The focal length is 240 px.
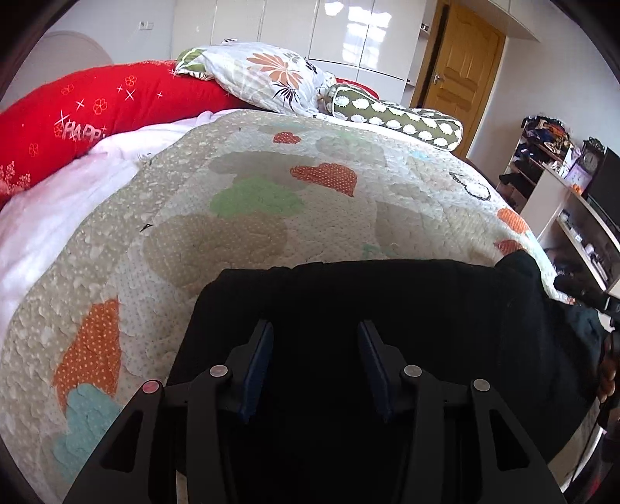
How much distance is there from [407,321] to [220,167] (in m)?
0.286

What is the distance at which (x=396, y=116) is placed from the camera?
49.7cm

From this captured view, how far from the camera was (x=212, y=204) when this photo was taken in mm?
230

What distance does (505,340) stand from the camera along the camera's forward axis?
0.418 feet

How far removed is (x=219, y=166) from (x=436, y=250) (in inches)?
11.25

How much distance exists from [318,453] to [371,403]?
0.033 metres

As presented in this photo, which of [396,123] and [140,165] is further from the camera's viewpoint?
[396,123]

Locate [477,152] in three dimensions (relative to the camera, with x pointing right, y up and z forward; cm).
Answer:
(189.2, 129.7, 215.7)

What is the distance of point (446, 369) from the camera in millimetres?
112

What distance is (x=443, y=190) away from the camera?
34.4cm

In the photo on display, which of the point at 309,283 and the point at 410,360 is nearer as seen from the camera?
the point at 410,360

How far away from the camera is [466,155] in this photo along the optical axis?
2226 mm

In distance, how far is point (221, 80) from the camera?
42.7 centimetres

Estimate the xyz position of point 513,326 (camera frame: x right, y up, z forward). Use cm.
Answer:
(15.0, -4.8, 13.4)

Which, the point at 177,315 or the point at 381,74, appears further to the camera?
the point at 381,74

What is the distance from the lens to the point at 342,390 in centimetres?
10.1

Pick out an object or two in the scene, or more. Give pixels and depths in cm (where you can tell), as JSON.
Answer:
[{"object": "red pillow", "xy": [97, 113]}, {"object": "wooden door", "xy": [461, 66]}, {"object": "black pants", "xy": [388, 310], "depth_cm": 13.4}, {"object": "bed quilt", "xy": [252, 217], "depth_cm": 22.4}, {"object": "green patterned bolster", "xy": [407, 120], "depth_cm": 49.9}, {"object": "flowered pillow", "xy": [271, 81], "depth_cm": 44.4}]

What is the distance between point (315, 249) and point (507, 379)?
184mm
